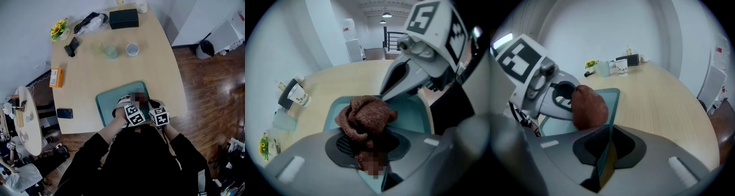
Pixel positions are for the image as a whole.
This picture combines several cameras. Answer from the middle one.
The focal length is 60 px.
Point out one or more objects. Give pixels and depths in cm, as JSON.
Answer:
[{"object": "teal tray", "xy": [414, 113], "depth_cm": 11.6}, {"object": "brown cloth", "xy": [366, 116], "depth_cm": 7.7}]

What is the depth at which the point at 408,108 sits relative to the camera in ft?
0.409

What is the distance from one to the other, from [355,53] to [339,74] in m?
1.266

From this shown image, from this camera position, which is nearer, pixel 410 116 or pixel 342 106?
pixel 410 116

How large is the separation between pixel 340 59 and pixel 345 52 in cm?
23.7

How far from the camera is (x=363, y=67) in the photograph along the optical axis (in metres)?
0.254

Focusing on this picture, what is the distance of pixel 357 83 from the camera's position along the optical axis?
0.653 feet

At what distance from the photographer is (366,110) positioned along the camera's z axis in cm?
8.6

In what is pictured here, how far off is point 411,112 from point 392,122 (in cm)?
5.7

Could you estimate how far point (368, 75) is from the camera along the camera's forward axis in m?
0.214

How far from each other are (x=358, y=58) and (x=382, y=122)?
60.30 inches

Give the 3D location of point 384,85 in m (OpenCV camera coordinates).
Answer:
(0.039, -0.026, 0.133)

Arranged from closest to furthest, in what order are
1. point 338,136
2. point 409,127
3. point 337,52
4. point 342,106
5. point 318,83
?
1. point 338,136
2. point 409,127
3. point 342,106
4. point 318,83
5. point 337,52

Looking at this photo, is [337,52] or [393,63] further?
[337,52]

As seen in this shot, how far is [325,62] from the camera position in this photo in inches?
24.10

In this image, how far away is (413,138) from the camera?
48mm

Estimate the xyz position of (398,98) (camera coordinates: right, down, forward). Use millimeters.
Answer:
(62, 3, 108)

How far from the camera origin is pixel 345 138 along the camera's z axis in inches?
2.75
